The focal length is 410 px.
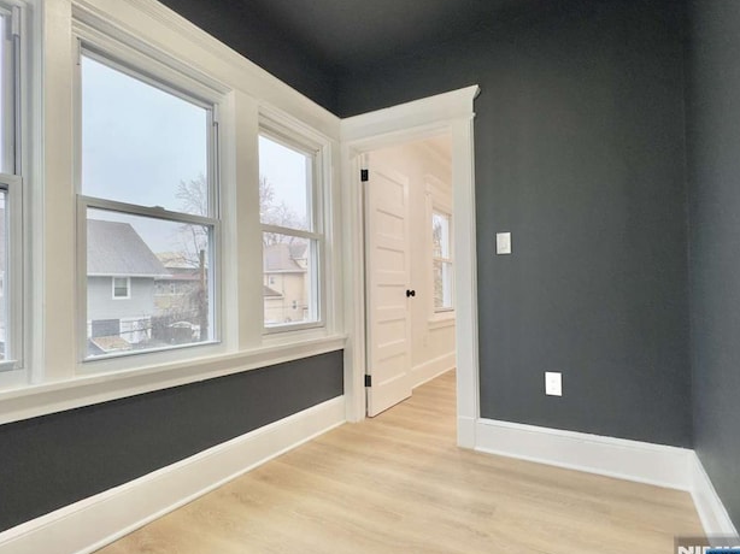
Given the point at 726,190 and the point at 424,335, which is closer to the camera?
the point at 726,190

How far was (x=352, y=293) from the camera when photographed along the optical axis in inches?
122

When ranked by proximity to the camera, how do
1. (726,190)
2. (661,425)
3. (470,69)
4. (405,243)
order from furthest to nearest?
(405,243) > (470,69) > (661,425) > (726,190)

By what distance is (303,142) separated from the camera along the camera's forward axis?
2884 mm

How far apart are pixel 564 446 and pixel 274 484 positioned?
1.60 metres

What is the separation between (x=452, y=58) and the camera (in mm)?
2731

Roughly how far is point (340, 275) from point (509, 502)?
183 centimetres

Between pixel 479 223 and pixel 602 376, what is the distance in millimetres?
1113

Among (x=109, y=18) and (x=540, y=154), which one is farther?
(x=540, y=154)

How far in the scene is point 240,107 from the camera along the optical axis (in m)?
2.30

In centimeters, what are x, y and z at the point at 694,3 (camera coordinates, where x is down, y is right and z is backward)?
(-123, 146, -188)

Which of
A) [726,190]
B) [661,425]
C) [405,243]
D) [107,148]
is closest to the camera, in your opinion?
[726,190]

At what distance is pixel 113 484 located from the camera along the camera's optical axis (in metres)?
1.68

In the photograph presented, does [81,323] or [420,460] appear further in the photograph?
[420,460]

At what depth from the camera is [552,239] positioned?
7.85 feet

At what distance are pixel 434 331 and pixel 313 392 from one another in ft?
7.39

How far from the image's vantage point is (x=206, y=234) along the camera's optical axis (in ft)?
7.22

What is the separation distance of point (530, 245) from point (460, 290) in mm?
496

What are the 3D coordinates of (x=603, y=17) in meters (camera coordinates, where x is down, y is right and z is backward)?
(-1.41, 1.27, -2.27)

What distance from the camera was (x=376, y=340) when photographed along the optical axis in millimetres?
3307

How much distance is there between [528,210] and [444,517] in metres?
1.71

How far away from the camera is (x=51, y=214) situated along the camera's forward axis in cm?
151

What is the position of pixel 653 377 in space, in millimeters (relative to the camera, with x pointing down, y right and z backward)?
(521, 1467, -2144)
